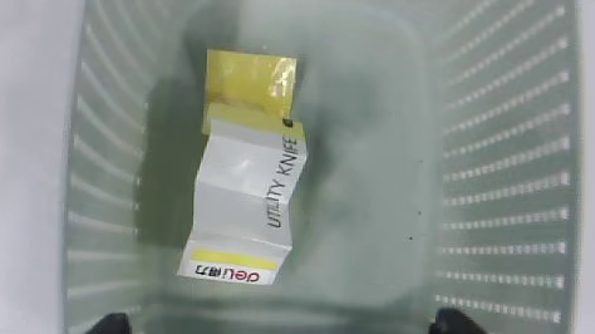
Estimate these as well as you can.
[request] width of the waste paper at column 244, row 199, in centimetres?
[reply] 3.8 centimetres.
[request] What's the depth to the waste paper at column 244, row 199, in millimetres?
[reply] 228 millimetres.
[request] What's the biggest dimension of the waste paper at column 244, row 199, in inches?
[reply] 3.7 inches.
